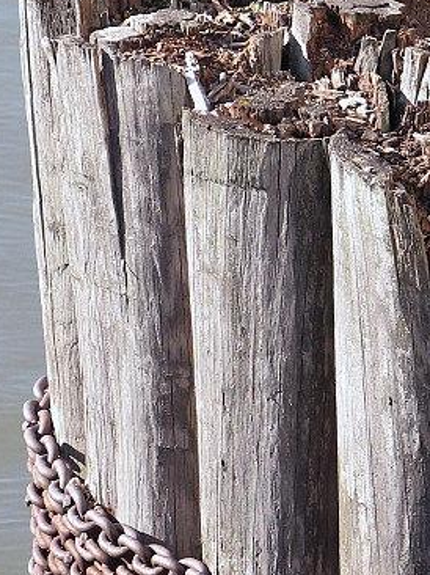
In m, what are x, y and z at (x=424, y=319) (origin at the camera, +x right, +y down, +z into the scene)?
(0.36, 0.06, 6.83)

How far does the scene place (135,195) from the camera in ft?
24.8

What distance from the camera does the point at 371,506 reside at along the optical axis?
23.6ft

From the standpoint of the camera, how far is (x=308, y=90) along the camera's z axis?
302 inches

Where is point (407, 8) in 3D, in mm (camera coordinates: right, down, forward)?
(410, -595, 8391)

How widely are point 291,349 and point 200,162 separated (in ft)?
1.26

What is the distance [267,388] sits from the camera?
7303mm

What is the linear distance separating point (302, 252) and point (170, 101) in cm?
50

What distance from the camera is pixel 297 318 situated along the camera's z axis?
283 inches

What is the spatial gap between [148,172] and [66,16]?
0.68 m

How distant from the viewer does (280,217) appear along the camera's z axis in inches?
277

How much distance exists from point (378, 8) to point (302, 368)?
4.13 feet

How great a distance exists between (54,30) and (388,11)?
732 mm

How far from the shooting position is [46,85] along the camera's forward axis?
7.92 meters

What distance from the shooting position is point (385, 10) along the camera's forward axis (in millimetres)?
8259

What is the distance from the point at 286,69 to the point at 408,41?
0.26 m

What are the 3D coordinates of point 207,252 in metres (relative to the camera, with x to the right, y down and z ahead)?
(-0.01, -0.07, 7.25)

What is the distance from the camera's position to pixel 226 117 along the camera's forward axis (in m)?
7.28
